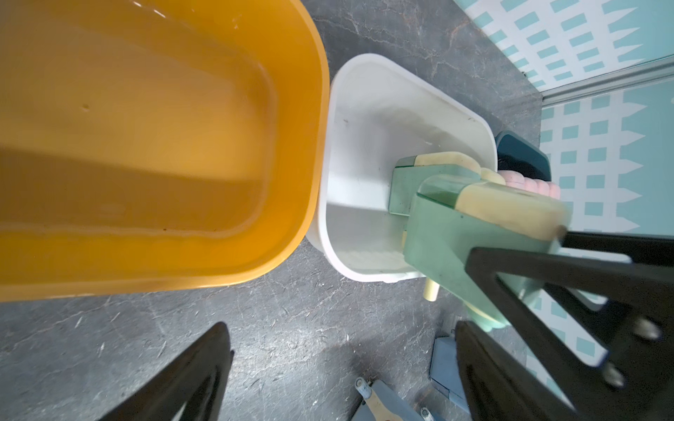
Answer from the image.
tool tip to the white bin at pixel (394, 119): 0.226m
